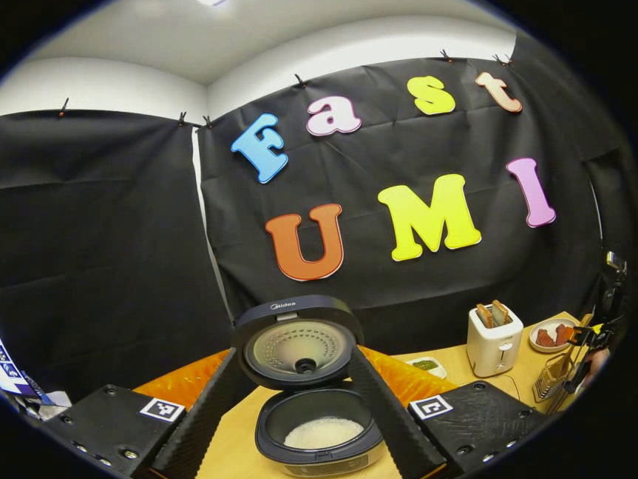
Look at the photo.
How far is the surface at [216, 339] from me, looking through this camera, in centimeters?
87.2 cm

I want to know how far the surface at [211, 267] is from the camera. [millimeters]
968 mm

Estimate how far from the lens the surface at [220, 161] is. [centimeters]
102.7 cm

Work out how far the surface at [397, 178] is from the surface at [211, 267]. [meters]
0.876 m

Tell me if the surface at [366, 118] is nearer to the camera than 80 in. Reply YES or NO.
YES

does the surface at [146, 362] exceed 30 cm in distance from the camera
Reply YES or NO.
YES

